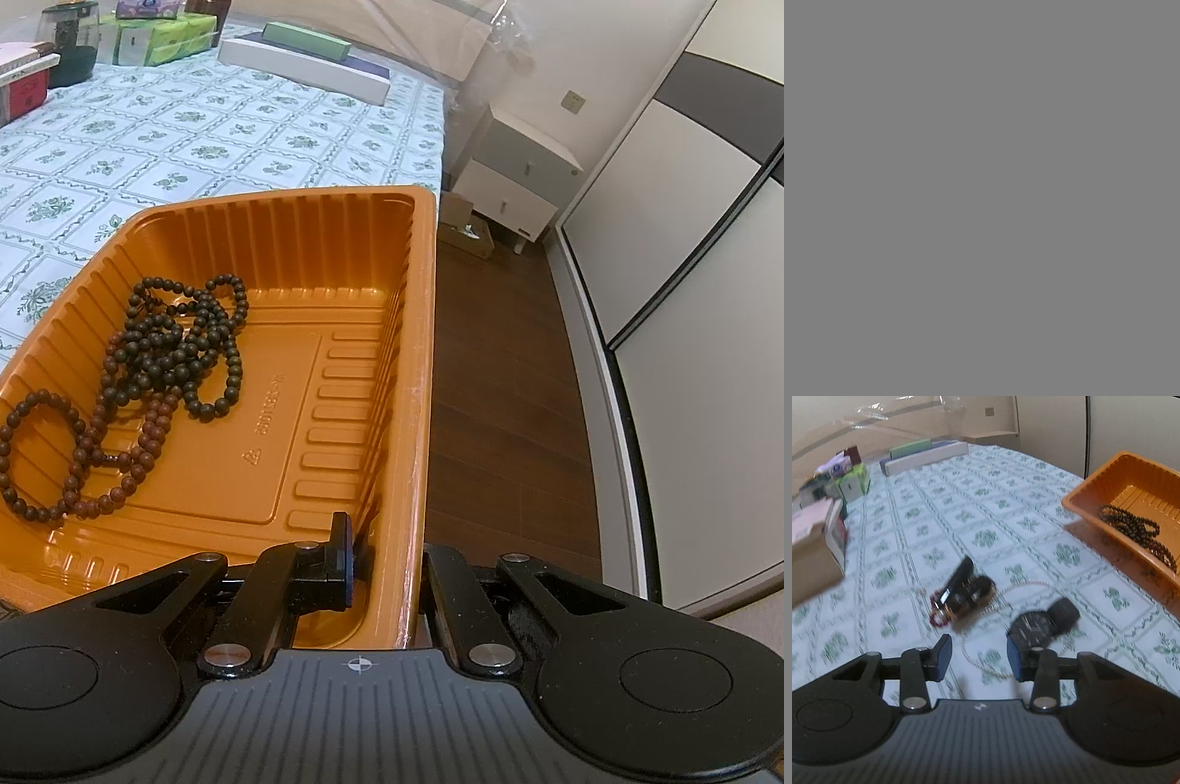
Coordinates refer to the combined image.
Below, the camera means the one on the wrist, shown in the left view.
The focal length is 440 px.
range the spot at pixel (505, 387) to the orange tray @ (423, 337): 45.3 in
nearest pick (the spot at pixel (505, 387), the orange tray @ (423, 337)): the orange tray @ (423, 337)
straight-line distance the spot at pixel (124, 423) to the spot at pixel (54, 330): 2.7 in
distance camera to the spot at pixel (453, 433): 43.1 in
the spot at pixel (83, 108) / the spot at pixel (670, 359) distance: 55.7 in
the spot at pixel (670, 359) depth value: 42.8 in
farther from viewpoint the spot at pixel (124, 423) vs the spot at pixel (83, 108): the spot at pixel (83, 108)
